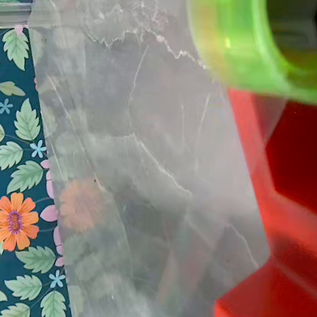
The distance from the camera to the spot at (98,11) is 14 in.
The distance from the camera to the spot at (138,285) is 15 in.
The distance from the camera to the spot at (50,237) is 32 in.
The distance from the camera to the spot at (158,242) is 13 in.
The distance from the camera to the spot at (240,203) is 8 in.
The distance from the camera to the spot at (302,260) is 4 in.
